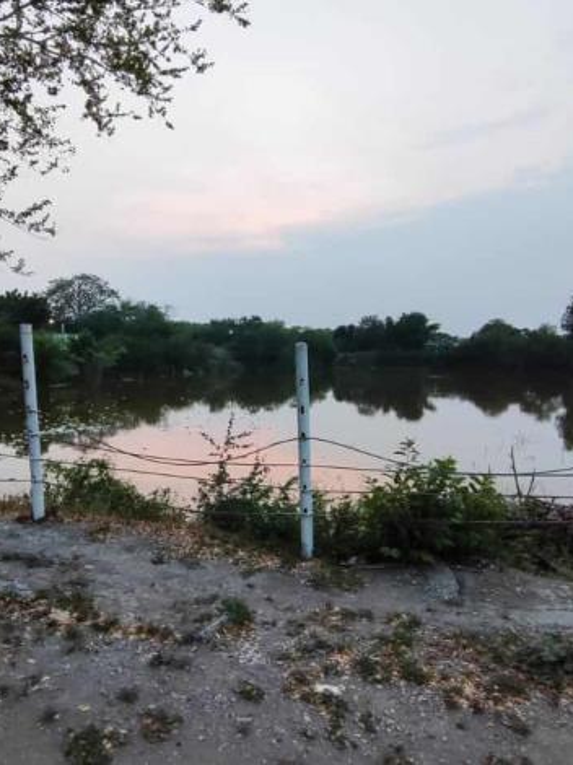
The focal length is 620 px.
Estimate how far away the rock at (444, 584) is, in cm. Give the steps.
Opposite edges: (444, 564), (444, 603)
True size ≈ 23.6 cm
Size in the image = 603 - 564 = 39 px
Distance = focal length · true size / size in the image = 620 · 23.6 / 39 = 375.2 cm
